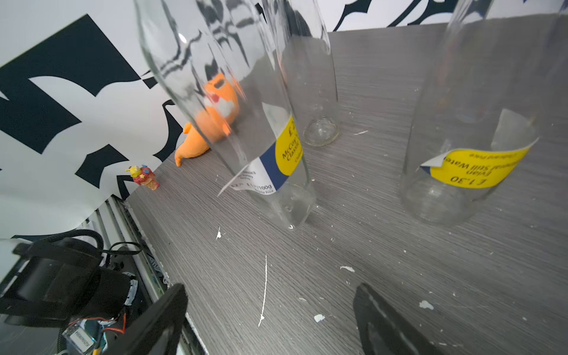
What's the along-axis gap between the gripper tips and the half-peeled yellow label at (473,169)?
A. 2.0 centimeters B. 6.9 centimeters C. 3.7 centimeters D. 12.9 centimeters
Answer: B. 6.9 centimeters
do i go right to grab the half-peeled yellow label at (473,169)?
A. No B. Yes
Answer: B. Yes
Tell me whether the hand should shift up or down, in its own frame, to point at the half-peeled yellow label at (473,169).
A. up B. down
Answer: A. up
